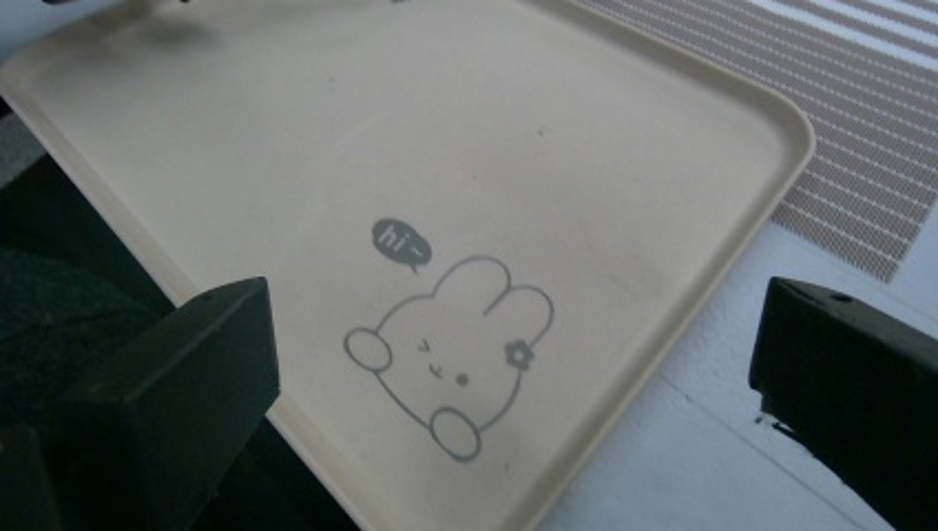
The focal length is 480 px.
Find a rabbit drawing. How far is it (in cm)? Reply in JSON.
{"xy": [452, 357], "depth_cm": 18.7}
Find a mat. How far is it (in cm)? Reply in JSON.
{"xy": [841, 167], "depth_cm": 23.0}
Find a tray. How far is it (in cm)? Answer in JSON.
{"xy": [443, 133], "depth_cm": 24.8}
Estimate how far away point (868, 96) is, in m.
0.254
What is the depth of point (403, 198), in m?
0.228
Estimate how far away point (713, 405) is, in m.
0.175
